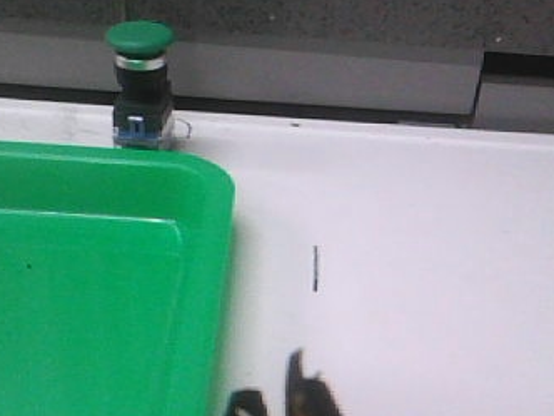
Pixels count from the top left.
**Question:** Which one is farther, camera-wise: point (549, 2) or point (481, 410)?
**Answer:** point (549, 2)

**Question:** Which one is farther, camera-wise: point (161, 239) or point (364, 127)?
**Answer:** point (364, 127)

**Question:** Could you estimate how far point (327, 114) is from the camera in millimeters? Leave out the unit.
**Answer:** 551

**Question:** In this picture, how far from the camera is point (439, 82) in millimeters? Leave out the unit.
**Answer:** 535

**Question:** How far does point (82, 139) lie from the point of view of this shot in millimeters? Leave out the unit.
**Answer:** 502

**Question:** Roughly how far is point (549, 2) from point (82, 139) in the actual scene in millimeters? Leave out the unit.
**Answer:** 290

